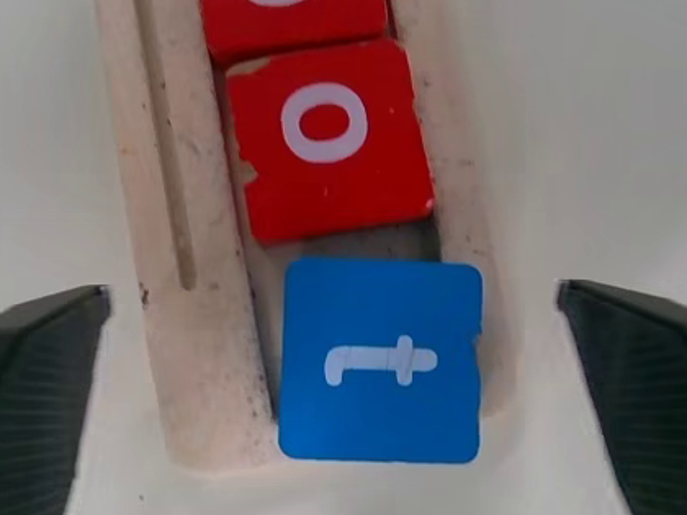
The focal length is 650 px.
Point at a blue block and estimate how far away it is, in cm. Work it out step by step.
Position in the image: (378, 386)
Endpoints: (378, 459), (385, 262)
Apparent size = sqrt((385 - 378)**2 + (459 - 262)**2) = 197 px
Actual size ~ 3.0 cm
Depth = focal length * actual size / apparent size = 650 * 3.0 / 197 = 9.9 cm
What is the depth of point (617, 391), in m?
0.084
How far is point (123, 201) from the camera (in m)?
0.120
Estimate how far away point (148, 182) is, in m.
0.111
